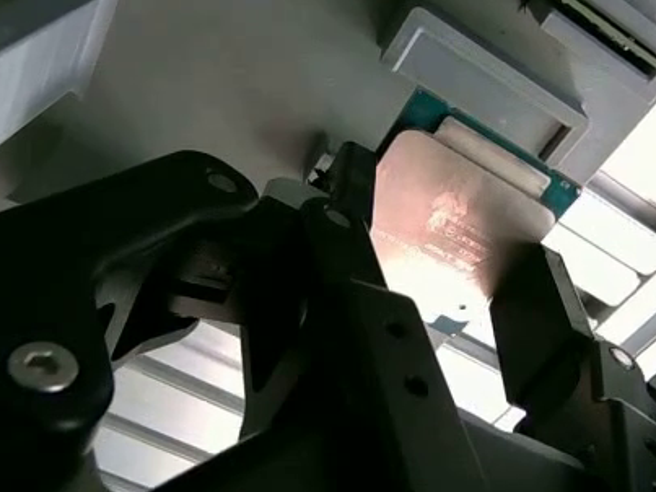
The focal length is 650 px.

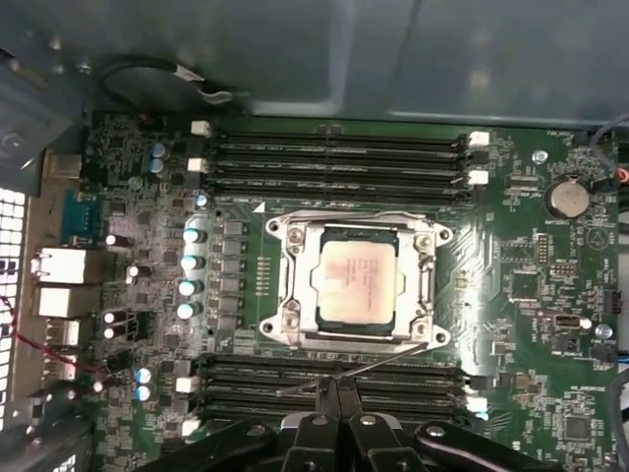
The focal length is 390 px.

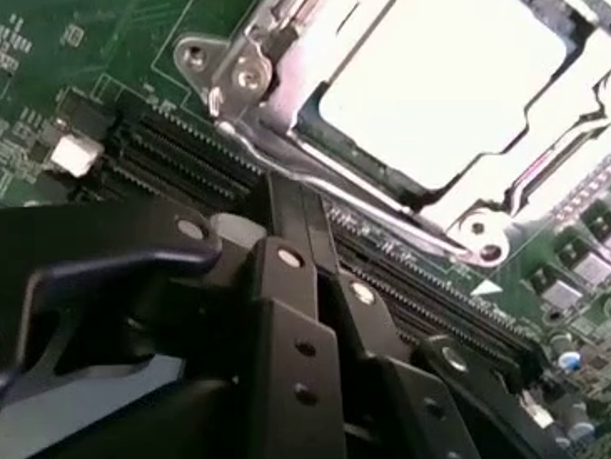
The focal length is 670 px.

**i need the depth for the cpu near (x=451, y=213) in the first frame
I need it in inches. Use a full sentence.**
From the lens, the cpu near (x=451, y=213) in the first frame is about 5.6 in away.

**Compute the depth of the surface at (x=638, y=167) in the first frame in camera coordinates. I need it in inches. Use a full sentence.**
From where the picture was taken, the surface at (x=638, y=167) in the first frame is about 7.6 in away.

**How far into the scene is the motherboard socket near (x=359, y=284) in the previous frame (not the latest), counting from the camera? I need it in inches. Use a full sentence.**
As far as I can tell, the motherboard socket near (x=359, y=284) in the previous frame (not the latest) is 8.1 in from the camera.

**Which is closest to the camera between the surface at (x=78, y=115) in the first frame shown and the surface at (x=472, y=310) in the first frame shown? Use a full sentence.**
From the camera's viewpoint, the closer of the surface at (x=78, y=115) in the first frame shown and the surface at (x=472, y=310) in the first frame shown is the surface at (x=472, y=310) in the first frame shown.

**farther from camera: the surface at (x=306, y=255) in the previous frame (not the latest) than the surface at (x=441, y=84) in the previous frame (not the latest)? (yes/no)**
yes

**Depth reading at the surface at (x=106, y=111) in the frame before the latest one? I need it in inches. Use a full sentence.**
From the lens, the surface at (x=106, y=111) in the frame before the latest one is about 8.9 in away.

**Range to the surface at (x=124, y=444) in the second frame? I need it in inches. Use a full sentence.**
The depth of the surface at (x=124, y=444) in the second frame is 8.4 in.

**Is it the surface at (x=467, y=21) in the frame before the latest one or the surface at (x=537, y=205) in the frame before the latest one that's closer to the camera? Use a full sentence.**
Comparing the surface at (x=467, y=21) in the frame before the latest one and the surface at (x=537, y=205) in the frame before the latest one, the smaller distance from the camera belongs to the surface at (x=467, y=21) in the frame before the latest one.

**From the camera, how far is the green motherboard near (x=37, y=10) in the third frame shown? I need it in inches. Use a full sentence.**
The green motherboard near (x=37, y=10) in the third frame shown sits 5.7 in from the camera.

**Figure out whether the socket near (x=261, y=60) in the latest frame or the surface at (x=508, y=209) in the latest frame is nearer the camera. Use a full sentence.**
In the depth comparison of the surface at (x=508, y=209) in the latest frame and the socket near (x=261, y=60) in the latest frame, the closer one is the socket near (x=261, y=60) in the latest frame.

